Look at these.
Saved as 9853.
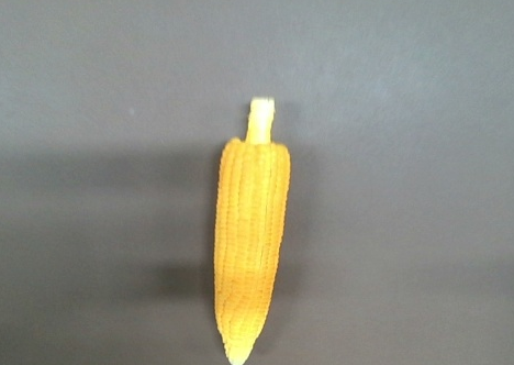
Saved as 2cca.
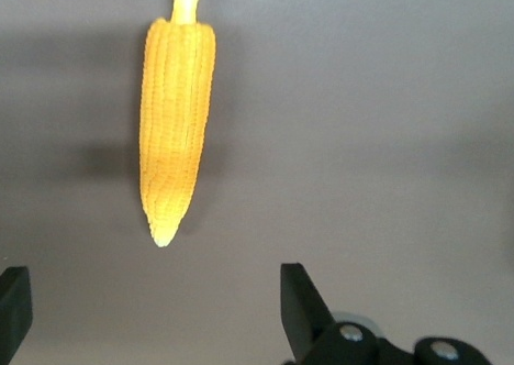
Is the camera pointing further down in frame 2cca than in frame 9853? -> yes
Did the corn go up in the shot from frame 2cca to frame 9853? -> no
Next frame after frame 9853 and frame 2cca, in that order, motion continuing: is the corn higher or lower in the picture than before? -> higher
